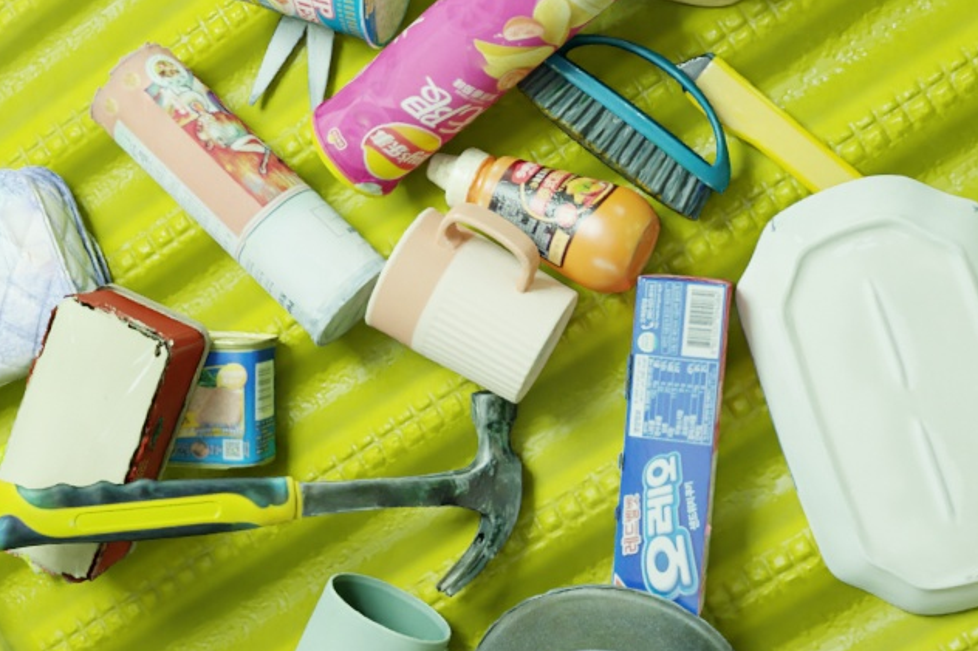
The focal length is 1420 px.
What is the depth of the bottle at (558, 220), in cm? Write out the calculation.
Edges: (437, 154), (639, 274)
Actual size across the line of sight ~ 14.5 cm
Apparent size = sqrt((639 - 437)**2 + (274 - 154)**2) = 235 px
Depth = focal length * actual size / apparent size = 1420 * 14.5 / 235 = 87.6 cm
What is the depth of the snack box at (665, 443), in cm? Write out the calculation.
Edges: (687, 277), (659, 597)
Actual size across the line of sight ~ 19.4 cm
Apparent size = sqrt((687 - 659)**2 + (597 - 277)**2) = 321 px
Depth = focal length * actual size / apparent size = 1420 * 19.4 / 321 = 85.8 cm
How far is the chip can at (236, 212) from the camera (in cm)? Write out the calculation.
Edges: (116, 64), (363, 315)
Actual size across the line of sight ~ 22.4 cm
Apparent size = sqrt((363 - 116)**2 + (315 - 64)**2) = 352 px
Depth = focal length * actual size / apparent size = 1420 * 22.4 / 352 = 90.4 cm
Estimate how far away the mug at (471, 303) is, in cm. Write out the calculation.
Edges: (394, 247), (559, 339)
Actual size across the line of sight ~ 11.5 cm
Apparent size = sqrt((559 - 394)**2 + (339 - 247)**2) = 189 px
Depth = focal length * actual size / apparent size = 1420 * 11.5 / 189 = 86.4 cm
